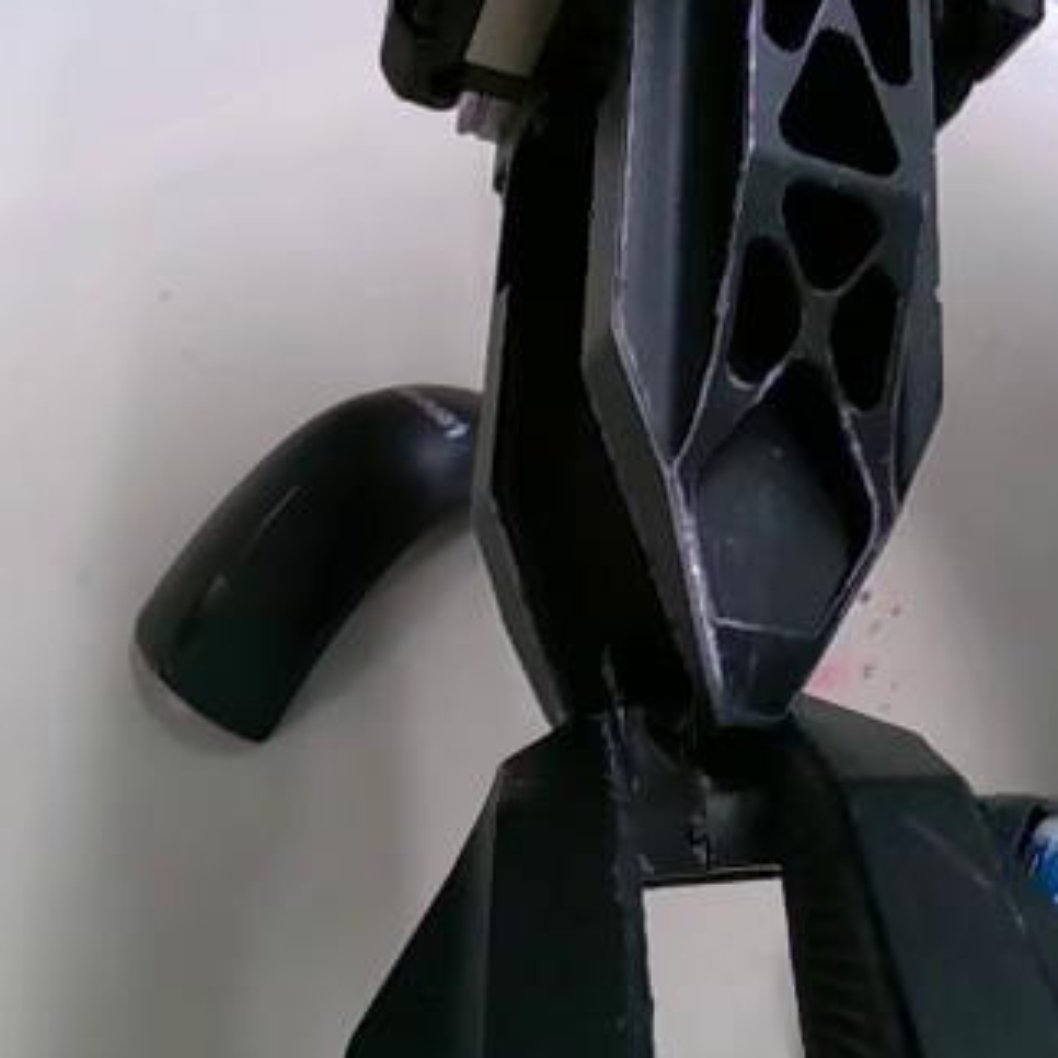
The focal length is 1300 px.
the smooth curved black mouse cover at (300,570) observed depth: 29 centimetres.
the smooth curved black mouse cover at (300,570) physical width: 4 centimetres.
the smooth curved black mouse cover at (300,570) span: 10 centimetres.
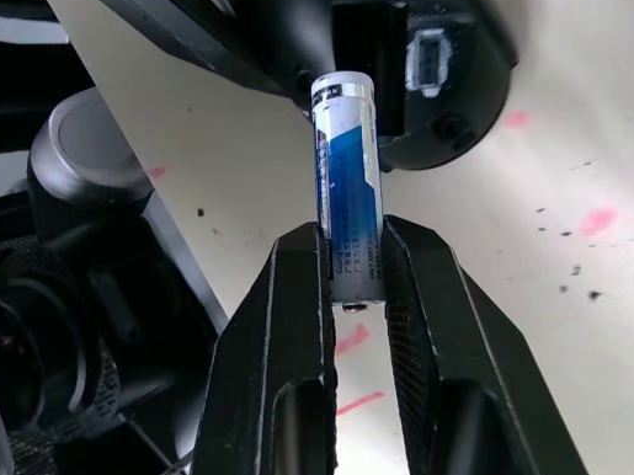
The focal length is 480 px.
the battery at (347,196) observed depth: 9 centimetres.
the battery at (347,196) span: 5 centimetres.
